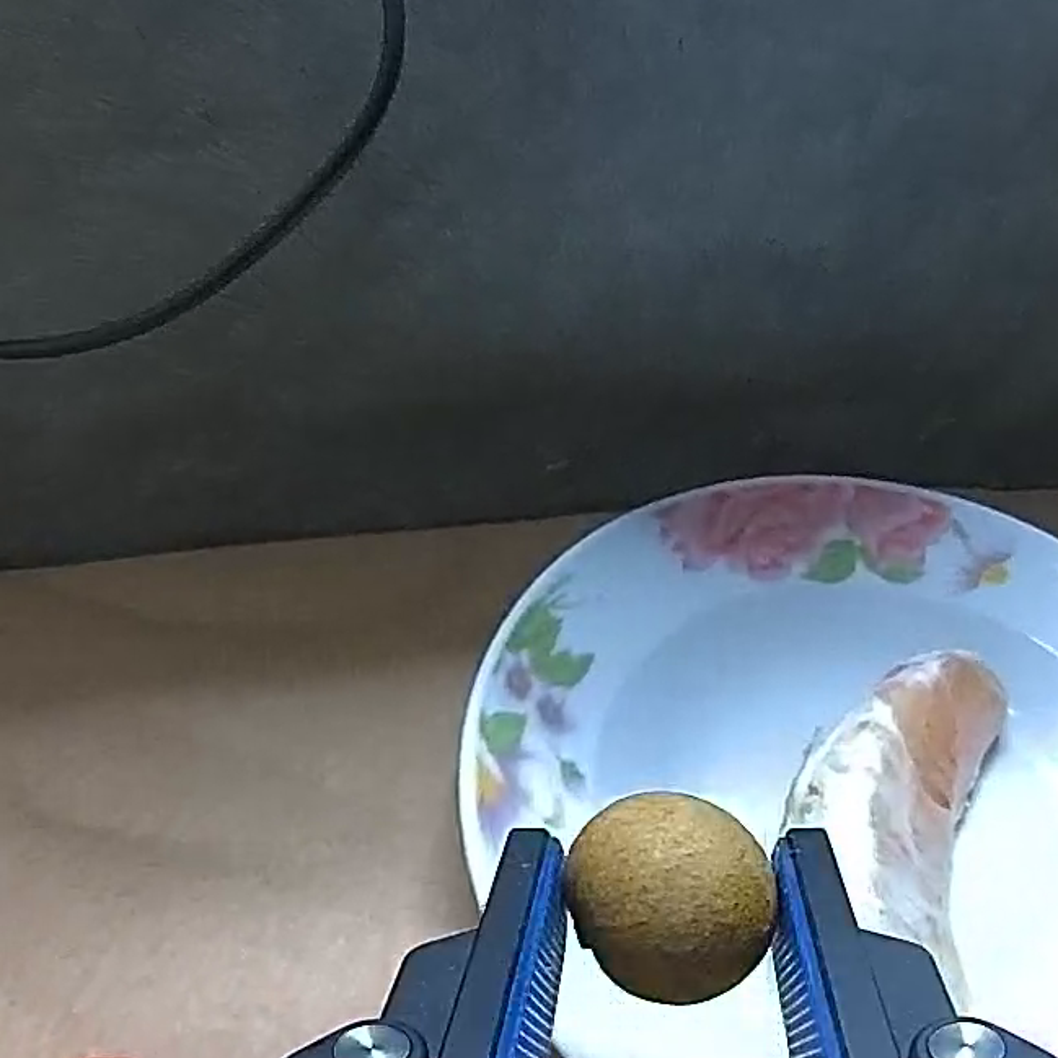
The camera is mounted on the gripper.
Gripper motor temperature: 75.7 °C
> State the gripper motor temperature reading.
75.7 °C
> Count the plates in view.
One plate
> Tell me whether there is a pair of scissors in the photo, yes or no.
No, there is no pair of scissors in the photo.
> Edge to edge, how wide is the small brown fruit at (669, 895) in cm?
2.3
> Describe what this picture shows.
A gripper with blue-lined jaws holds a round brown object over a floral-rimmed white plate with a pale, orange-tinged curved item on it, in front of a dark grey surface with a black cable.
